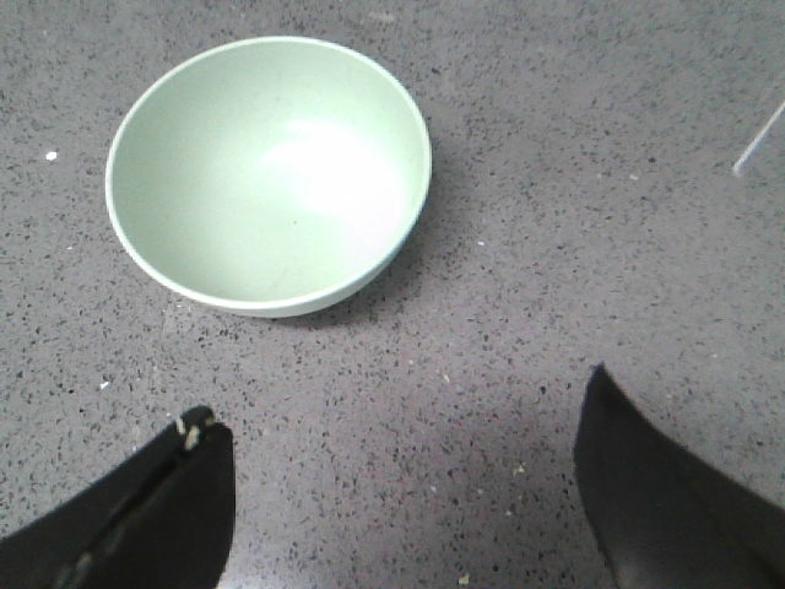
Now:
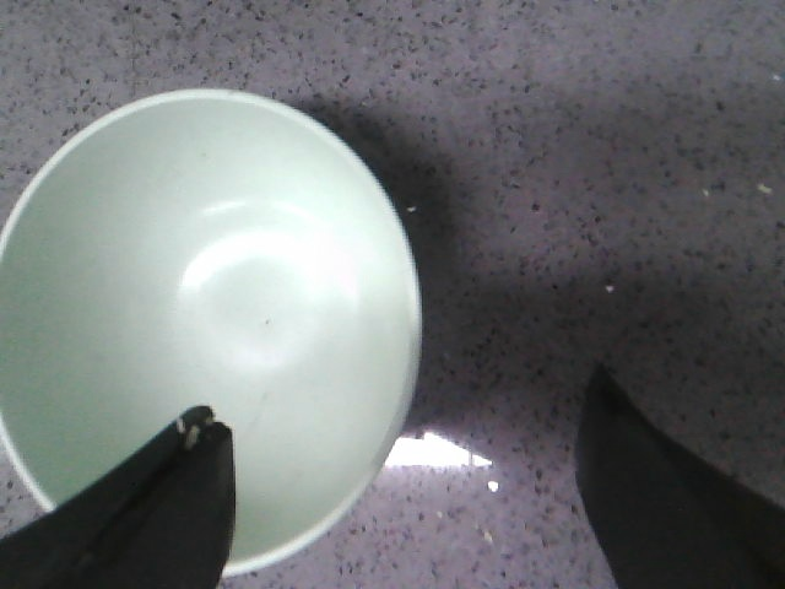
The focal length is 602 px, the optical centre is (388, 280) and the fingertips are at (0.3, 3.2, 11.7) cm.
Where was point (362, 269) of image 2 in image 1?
[383, 191]
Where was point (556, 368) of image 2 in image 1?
[501, 270]
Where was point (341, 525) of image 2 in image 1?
[332, 369]
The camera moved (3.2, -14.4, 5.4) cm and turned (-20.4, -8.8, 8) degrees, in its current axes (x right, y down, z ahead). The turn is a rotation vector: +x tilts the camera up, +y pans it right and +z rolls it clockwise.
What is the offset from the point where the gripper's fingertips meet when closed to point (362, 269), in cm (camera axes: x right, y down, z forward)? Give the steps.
Match in image 1: (383, 191)
Lens distortion: small
With the camera's turn undone = (383, 191) rotated by (20.4, 8.8, -8) degrees = (452, -58)
Shift in y = -58 - 269 = -327 px
Pixels from centre = -58 - 280 = -338 px
Depth = (focal length * move down - pixels from centre * move ahead) / shift = (602 * (-14.4) - (-338) * 5.4) / (-327) = (-8668.8 - (-1825.2)) / (-327) = -6843.6 / (-327) = 20.9 cm
Right of the camera = (x - centre x) * depth / focal length = (362 - 388) * 20.9 / 602 = -0.9 cm
Down from the camera = (y - centre y) * depth / focal length = (269 - 280) * 20.9 / 602 = -0.4 cm
From the fingertips = (right, down, depth) - fingertips = (-0.9, -0.4, 20.9) - (0.3, 3.2, 11.7) = (-1.2, -3.6, 9.2) cm
Between the fingers? no
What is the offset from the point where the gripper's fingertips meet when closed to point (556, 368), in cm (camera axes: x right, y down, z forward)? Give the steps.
Match in image 1: (501, 270)
Lens distortion: small
With the camera's turn undone = (501, 270) rotated by (20.4, 8.8, -8) degrees = (595, 14)
Shift in y = 14 - 368 = -354 px
Pixels from centre = 14 - 280 = -266 px
Depth = (focal length * move down - pixels from centre * move ahead) / shift = (602 * (-14.4) - (-266) * 5.4) / (-354) = (-8668.8 - (-1436.4)) / (-354) = -7232.4 / (-354) = 20.4 cm
Right of the camera = (x - centre x) * depth / focal length = (556 - 388) * 20.4 / 602 = 5.7 cm
Down from the camera = (y - centre y) * depth / focal length = (368 - 280) * 20.4 / 602 = 3.0 cm
From the fingertips = (right, down, depth) - fingertips = (5.7, 3.0, 20.4) - (0.3, 3.2, 11.7) = (5.4, -0.2, 8.7) cm
Between the fingers? no
